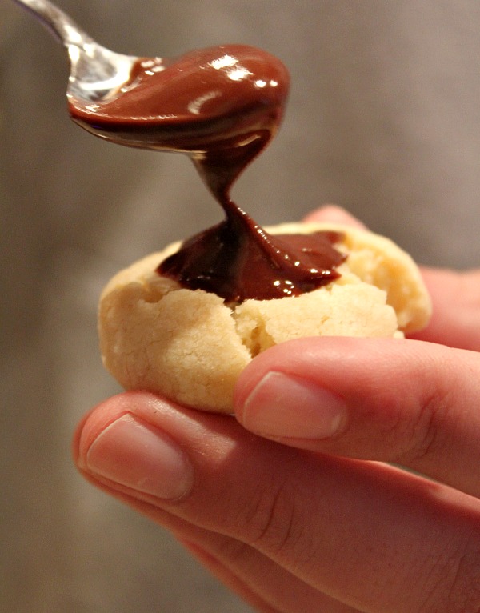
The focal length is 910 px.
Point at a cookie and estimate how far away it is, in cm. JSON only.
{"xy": [235, 334], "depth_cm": 11.0}
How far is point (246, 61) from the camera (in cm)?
10.7
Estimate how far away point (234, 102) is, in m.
0.104
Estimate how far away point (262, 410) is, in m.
0.101
